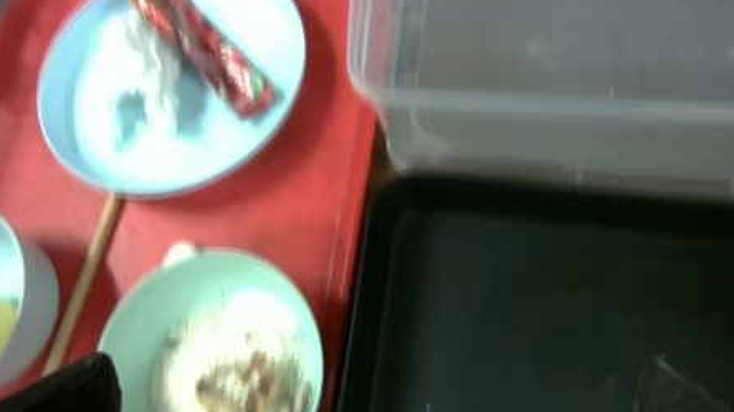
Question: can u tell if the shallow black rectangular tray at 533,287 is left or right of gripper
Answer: The shallow black rectangular tray at 533,287? right.

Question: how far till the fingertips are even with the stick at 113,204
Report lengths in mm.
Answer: 239 mm ahead.

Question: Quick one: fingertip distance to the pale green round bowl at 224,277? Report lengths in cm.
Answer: 21.8 cm from the fingertips.

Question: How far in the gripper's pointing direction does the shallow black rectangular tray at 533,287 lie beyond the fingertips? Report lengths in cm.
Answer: 17.8 cm forward.

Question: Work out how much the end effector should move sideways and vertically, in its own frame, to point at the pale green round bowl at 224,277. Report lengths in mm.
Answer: It's 84 mm to the left and 98 mm down.

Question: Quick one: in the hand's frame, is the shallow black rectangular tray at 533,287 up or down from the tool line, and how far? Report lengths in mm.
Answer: The gripper should go 105 mm down.

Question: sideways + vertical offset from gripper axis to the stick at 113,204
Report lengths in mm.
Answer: The sideways and vertical offset from the gripper's axis to the stick at 113,204 is 173 mm to the left and 86 mm down.

